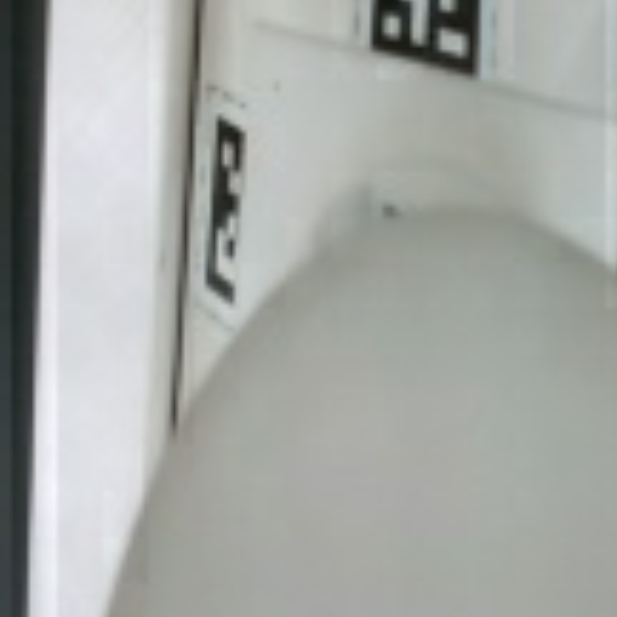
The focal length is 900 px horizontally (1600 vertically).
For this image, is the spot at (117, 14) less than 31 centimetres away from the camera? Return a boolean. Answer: true
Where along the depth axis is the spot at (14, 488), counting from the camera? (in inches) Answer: 8.1 inches
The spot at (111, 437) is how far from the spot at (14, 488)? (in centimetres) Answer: 4.4 centimetres
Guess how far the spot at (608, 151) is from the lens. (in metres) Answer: 0.126 metres
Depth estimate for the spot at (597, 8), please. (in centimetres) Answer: 17.2 centimetres
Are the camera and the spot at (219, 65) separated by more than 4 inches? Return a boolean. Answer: true
